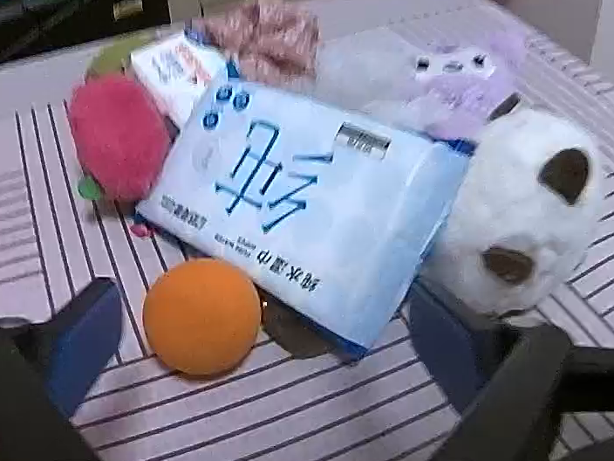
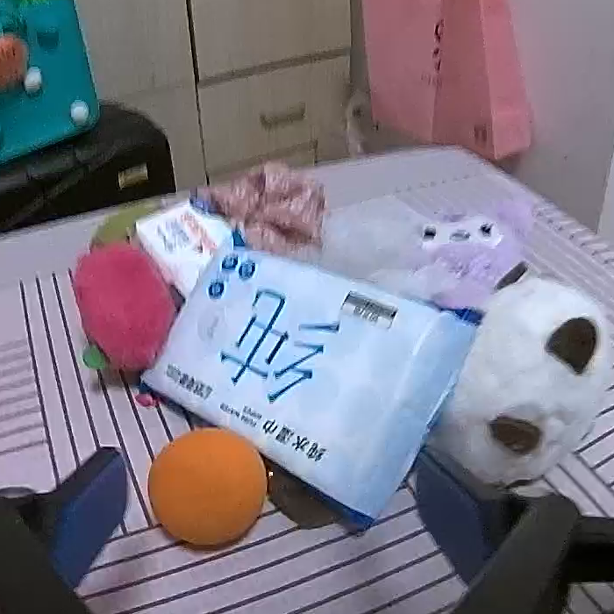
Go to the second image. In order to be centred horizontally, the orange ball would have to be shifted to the right.
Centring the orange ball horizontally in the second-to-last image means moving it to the right.
